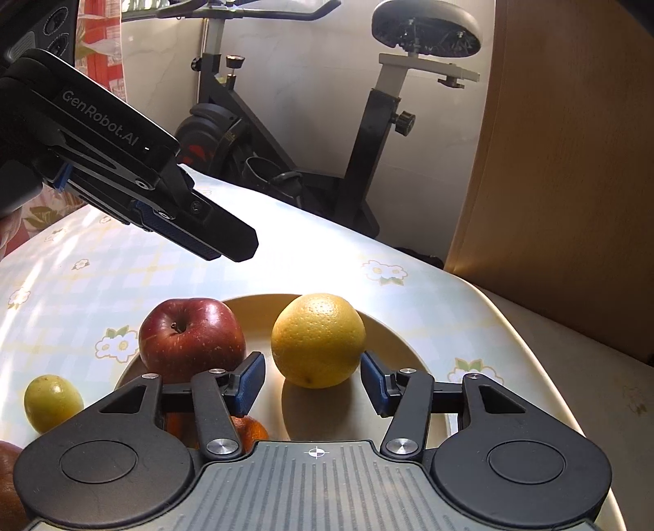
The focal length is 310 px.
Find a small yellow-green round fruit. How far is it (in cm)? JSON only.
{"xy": [319, 332], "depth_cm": 15.9}
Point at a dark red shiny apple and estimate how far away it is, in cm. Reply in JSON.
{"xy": [187, 338], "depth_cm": 14.2}
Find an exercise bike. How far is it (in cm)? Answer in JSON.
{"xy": [223, 139], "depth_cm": 79.4}
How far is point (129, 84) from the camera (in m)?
0.81
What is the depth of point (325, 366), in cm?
15.9
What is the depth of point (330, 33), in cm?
72.2
